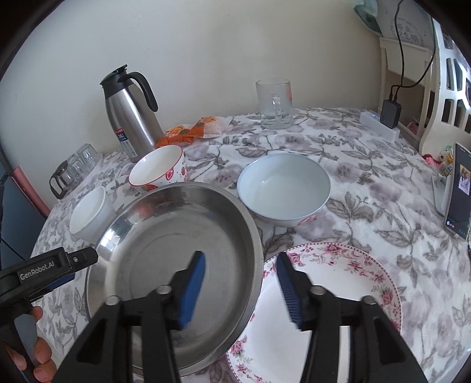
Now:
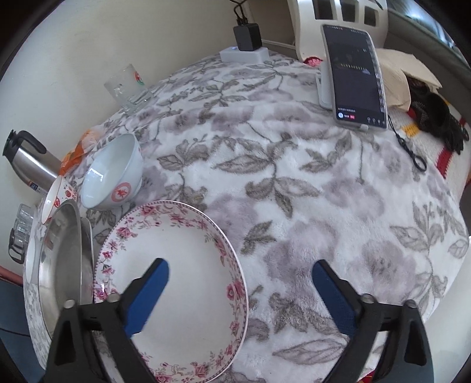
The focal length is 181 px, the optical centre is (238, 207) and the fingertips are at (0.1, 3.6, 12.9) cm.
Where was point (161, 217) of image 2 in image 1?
[339, 259]
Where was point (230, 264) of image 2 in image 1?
[390, 311]
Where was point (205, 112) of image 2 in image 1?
[367, 176]
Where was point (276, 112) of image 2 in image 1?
[414, 203]
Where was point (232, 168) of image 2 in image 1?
[388, 238]
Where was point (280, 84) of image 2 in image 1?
[411, 175]
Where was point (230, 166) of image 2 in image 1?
[387, 236]
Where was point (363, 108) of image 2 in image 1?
[460, 221]
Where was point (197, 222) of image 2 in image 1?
[373, 275]
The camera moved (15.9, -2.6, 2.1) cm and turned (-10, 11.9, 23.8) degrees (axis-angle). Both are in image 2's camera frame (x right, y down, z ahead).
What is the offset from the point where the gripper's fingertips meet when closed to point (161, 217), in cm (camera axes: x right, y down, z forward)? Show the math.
Match in image 1: (339, 259)
Lens distortion: too large to triangulate
Depth ≈ 17.3 cm
Right of the camera ≈ -7.9 cm
Down from the camera ≈ 1.0 cm
Offset = (right, down, depth) - fingertips = (-7.9, 1.0, 17.3) - (0.1, 3.6, 12.9) = (-8.0, -2.6, 4.4) cm
Between the fingers? no
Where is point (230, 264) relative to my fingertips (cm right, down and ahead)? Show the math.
Match in image 1: (390, 311)
Lens distortion: too large to triangulate
Depth ≈ 13.4 cm
Right of the camera ≈ -0.6 cm
Down from the camera ≈ 4.4 cm
Offset = (right, down, depth) - fingertips = (-0.6, 4.4, 13.4) - (0.1, 3.6, 12.9) = (-0.7, 0.8, 0.5) cm
Between the fingers? yes
